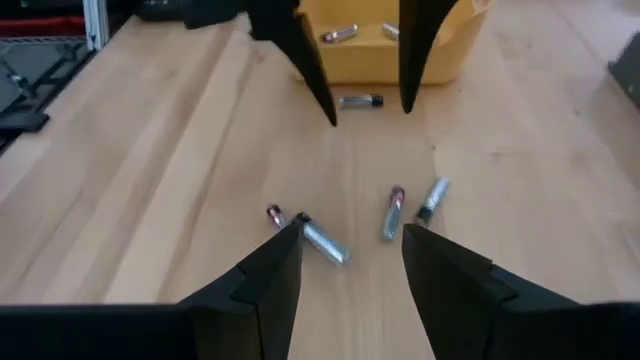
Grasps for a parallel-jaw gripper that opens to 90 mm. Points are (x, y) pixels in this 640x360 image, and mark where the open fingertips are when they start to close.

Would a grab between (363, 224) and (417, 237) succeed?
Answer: Yes

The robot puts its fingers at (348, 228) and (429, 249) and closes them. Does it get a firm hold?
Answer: Yes

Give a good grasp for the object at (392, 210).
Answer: [[385, 262], [390, 174]]

